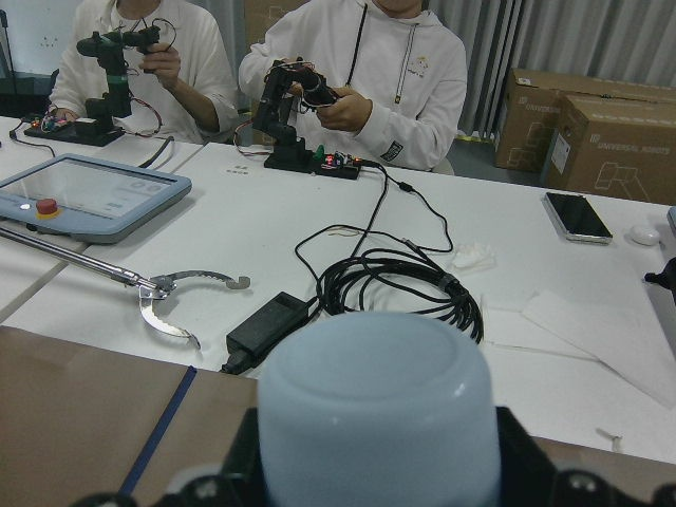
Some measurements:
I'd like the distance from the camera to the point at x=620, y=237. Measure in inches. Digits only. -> 34
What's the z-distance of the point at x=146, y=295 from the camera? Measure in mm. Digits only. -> 648
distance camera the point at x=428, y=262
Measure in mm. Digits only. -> 738
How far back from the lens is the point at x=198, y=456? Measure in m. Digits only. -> 0.40
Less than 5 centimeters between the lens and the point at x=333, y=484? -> nope
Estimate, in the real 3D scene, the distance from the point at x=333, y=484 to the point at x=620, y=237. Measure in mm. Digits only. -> 919
